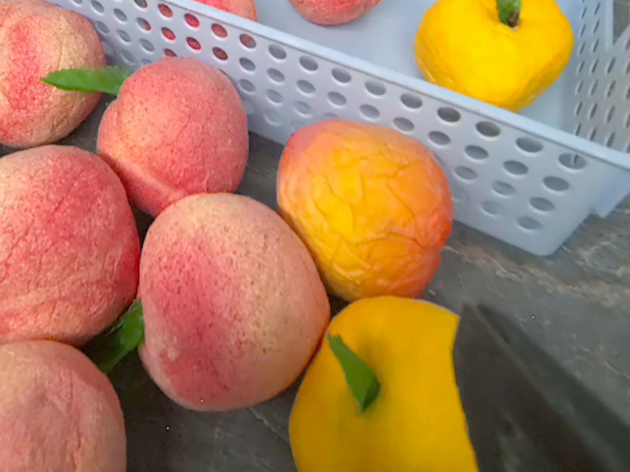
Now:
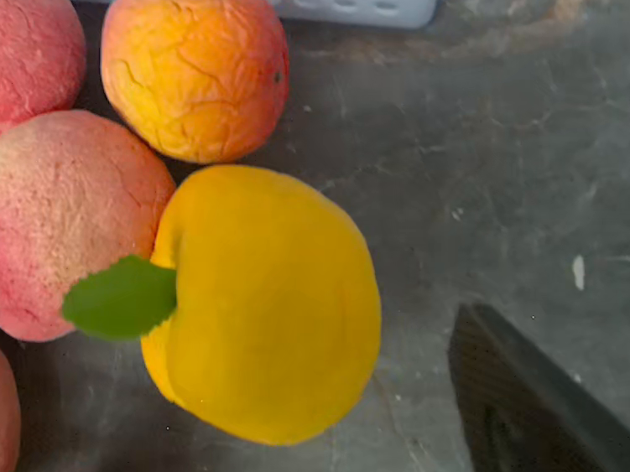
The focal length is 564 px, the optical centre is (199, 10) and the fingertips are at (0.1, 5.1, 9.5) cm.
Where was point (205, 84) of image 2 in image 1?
[405, 218]
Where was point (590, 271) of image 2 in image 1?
out of view
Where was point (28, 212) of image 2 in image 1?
[241, 266]
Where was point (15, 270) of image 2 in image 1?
[218, 315]
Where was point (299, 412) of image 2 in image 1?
out of view
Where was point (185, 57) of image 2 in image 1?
[394, 189]
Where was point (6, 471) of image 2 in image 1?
out of view
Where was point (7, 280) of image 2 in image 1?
[205, 322]
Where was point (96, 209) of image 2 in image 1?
[291, 290]
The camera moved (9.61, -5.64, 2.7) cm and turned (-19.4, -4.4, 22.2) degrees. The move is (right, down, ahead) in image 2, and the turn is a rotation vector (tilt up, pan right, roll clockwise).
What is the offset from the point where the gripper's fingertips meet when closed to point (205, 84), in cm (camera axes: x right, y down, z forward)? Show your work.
Same point in image 1: (405, 218)
Lens distortion: small
Corrected for the turn = (405, 218) rotated by (19.4, 4.4, -22.2) degrees = (473, -73)
Disparity in x = 473 − 205 = 268 px
Pixels from centre = 473 − 199 = 274 px
Depth = (focal length × move right − pixels from centre × move ahead) ÷ disparity = (564 × 9.61 − 274 × 2.7) ÷ 268 = (5420.04 − 739.8) ÷ 268 = 4680.24 ÷ 268 = 17.5 cm
Right of the camera ≈ 0.2 cm
Down from the camera ≈ 2.1 cm
From the fingertips = (right, down, depth) − fingertips = (0.2, 2.1, 17.5) − (0.1, 5.1, 9.5) = (0.1, -3.0, 8.0) cm
Between the fingers? no
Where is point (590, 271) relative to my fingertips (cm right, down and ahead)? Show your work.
Same point in image 1: out of view, so can't triangulate
Depth by eye ≈ 17.6 cm
Right of the camera ≈ 12.2 cm
Down from the camera ≈ 7.6 cm
From the fingertips = (right, down, depth) − fingertips = (12.2, 7.6, 17.6) − (0.1, 5.1, 9.5) = (12.1, 2.5, 8.1) cm
Between the fingers? no
